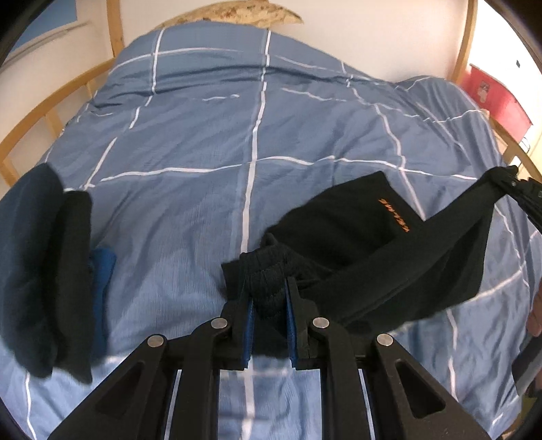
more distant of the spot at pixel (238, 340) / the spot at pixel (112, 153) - The spot at pixel (112, 153).
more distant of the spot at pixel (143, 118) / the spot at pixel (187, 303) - The spot at pixel (143, 118).
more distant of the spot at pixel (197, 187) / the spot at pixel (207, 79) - The spot at pixel (207, 79).
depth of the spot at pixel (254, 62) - 50.1 centimeters.
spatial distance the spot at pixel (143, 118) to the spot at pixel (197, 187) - 30.9 centimeters.
